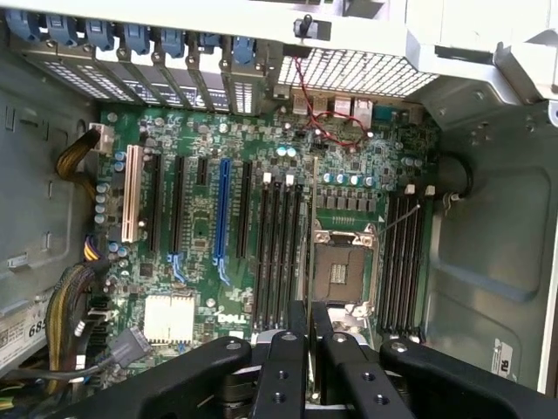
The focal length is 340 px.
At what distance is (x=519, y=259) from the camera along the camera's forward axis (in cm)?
23.8

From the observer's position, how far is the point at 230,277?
1.084ft

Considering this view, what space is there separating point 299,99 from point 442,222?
18.3 cm

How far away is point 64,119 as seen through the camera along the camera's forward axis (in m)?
0.270

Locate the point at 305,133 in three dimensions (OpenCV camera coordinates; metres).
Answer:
(0.026, -0.076, 0.326)

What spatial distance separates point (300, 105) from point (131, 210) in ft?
0.593

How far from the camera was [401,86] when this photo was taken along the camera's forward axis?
0.869ft

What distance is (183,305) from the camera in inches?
12.59

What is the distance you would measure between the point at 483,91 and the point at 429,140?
0.427ft

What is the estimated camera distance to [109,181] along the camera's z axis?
0.315 meters

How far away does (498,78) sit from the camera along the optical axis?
20.3 centimetres

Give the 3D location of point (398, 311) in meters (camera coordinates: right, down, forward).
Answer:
(0.123, 0.099, 0.348)

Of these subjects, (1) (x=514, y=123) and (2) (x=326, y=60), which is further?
(1) (x=514, y=123)

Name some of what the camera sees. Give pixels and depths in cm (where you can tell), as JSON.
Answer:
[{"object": "motherboard", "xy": [231, 319], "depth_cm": 33.2}, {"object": "ram", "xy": [313, 271]}]

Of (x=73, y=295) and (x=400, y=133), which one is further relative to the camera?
(x=400, y=133)

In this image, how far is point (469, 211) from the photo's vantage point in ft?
0.976

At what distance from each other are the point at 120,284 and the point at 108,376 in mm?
86

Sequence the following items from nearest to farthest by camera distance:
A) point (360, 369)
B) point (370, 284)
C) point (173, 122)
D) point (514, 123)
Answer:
point (360, 369), point (514, 123), point (173, 122), point (370, 284)
